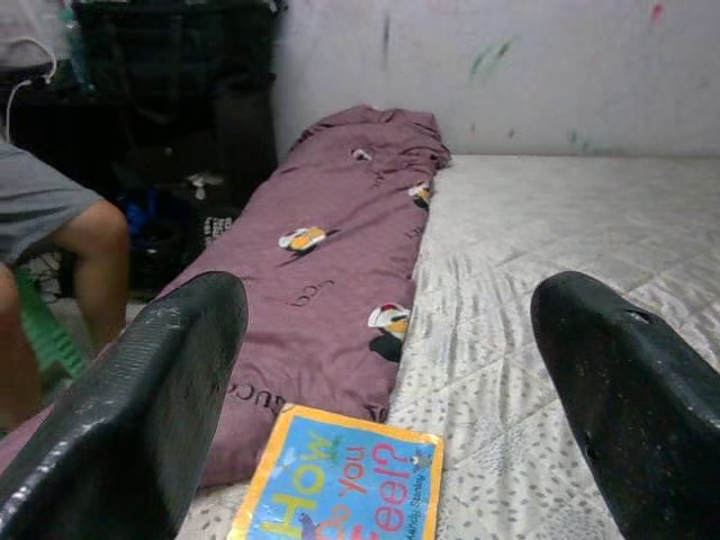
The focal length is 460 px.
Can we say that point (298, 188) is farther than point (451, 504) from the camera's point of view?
Yes

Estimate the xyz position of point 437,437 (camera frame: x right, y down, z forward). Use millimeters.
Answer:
(80, 178, 483)

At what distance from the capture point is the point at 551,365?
9.4 centimetres

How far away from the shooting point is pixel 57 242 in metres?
0.95

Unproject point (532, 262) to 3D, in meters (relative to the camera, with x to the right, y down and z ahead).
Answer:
(0.313, -0.011, 0.836)

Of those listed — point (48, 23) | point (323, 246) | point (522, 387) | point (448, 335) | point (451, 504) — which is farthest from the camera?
point (48, 23)

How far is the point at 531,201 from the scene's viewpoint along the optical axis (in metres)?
1.09

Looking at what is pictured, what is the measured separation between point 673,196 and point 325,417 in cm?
102.5

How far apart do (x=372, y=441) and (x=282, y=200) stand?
735 mm

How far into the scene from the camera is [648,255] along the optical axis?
83.7cm

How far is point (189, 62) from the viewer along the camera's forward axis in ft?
3.61

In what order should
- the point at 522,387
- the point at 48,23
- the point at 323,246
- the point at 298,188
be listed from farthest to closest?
1. the point at 48,23
2. the point at 298,188
3. the point at 323,246
4. the point at 522,387

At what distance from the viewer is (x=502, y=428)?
1.692 feet

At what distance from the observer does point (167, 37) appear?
1.08 metres

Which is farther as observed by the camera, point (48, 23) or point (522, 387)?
point (48, 23)

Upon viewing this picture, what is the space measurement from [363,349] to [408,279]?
210mm

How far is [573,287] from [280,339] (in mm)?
572

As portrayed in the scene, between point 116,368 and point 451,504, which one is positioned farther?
point 451,504

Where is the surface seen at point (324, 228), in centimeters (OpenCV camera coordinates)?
(-7.7, -8.2, 95.0)

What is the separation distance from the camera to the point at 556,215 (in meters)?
1.02

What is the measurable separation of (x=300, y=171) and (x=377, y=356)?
73.7 centimetres

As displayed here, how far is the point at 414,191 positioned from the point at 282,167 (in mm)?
402

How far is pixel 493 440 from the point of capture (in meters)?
0.50
